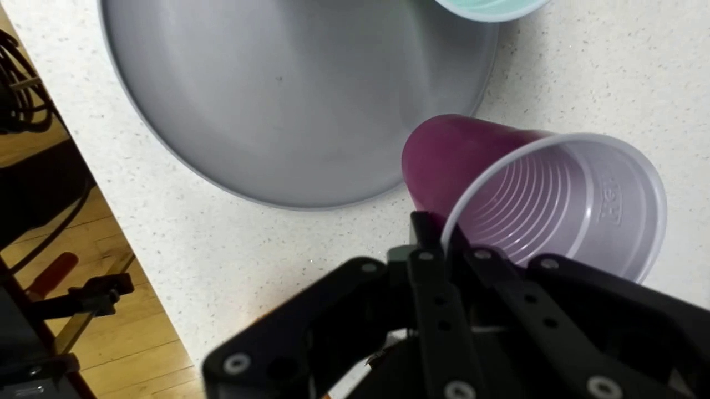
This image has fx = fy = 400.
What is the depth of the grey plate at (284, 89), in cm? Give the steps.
True size ≈ 25.2 cm
Opposite edges: (134, 104), (478, 104)
Apparent size = 478 − 134 = 344 px
Depth = focal length × true size ÷ apparent size = 400 × 25.2 ÷ 344 = 29.3 cm
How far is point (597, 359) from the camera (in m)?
0.08
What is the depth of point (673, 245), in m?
0.42
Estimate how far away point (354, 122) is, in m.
0.31
